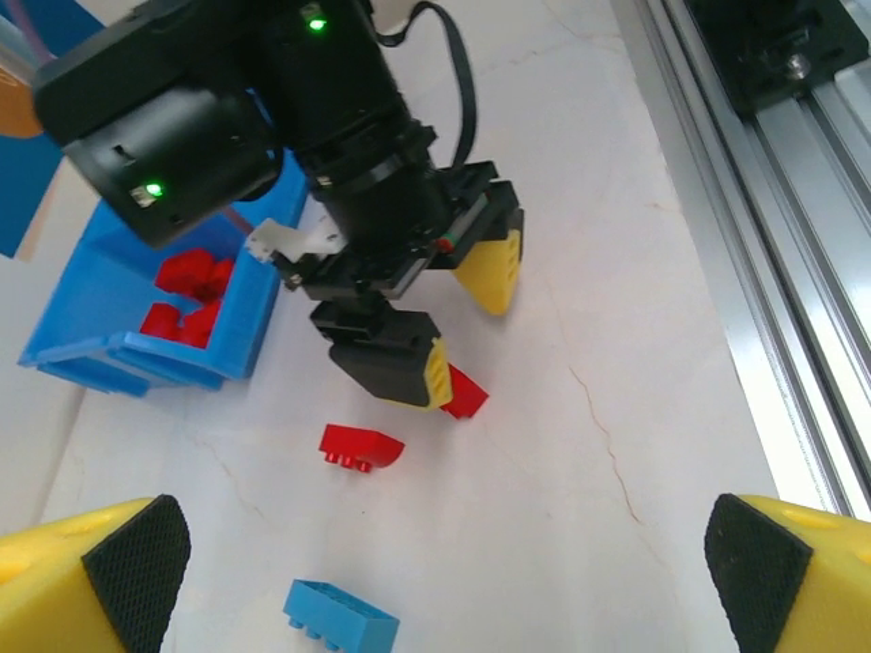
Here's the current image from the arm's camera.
Say right or left: where is the red lego near (361,449) relative to the gripper jaws in the photo?
left
Which lateral side of the light blue lego near (351,626), as seen in the photo, are the fingertips on?
right
Which way, up or down in the image, would the red lego near (361,449) have to slide to end up at the light blue lego near (351,626)?
down
